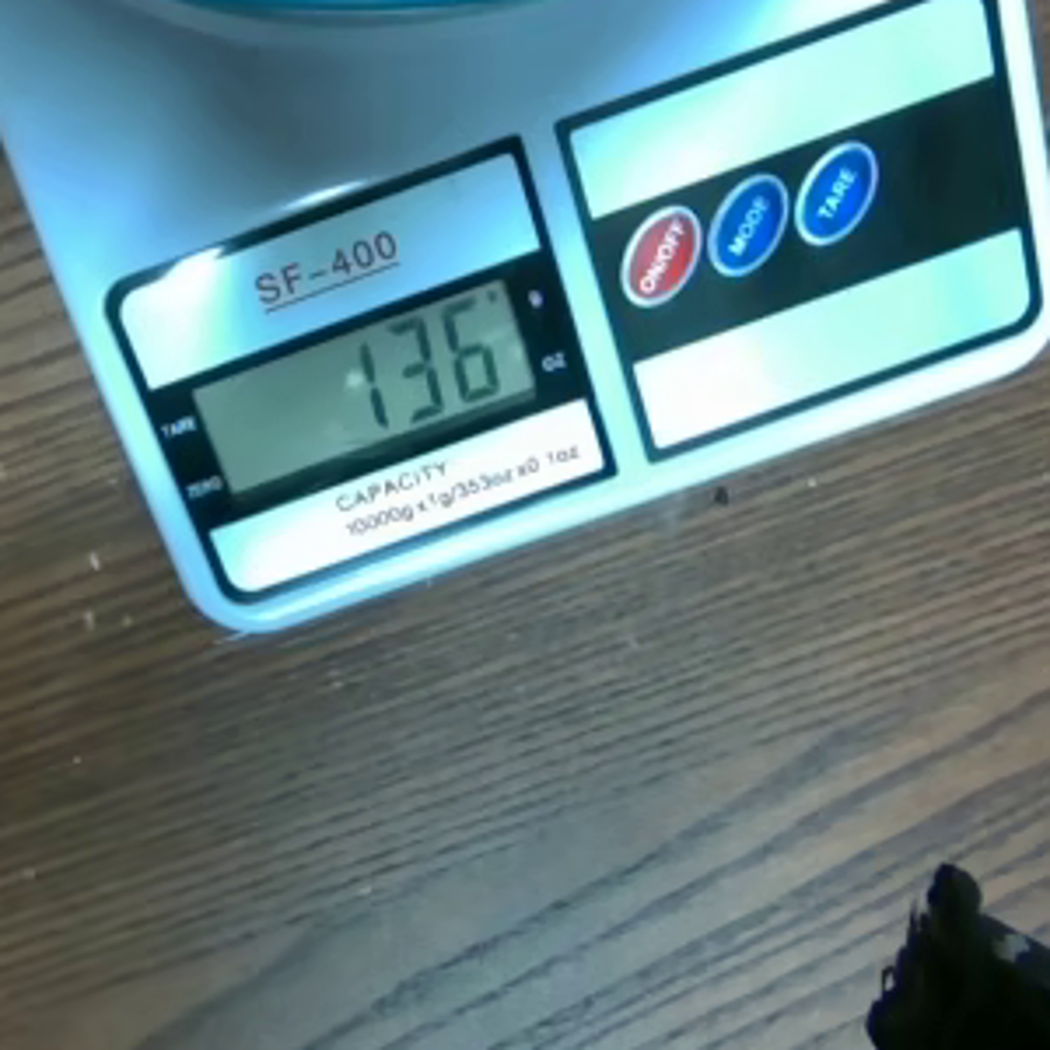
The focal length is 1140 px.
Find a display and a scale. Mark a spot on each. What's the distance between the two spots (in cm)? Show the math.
Display: at (397, 379), depth: about 18.1 cm
Scale: at (505, 260), depth: about 17.7 cm
Difference in the image plane: about 2.4 cm
Depth difference = 18.1 - 17.7 = 0.4 cm
Straight-line distance = sqrt(difference in the image plane^2 + depth difference^2) = sqrt(2.4^2 + 0.4^2) = 2.4 cm
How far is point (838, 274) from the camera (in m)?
0.18
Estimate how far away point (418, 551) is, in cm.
19.0
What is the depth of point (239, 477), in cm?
18.4
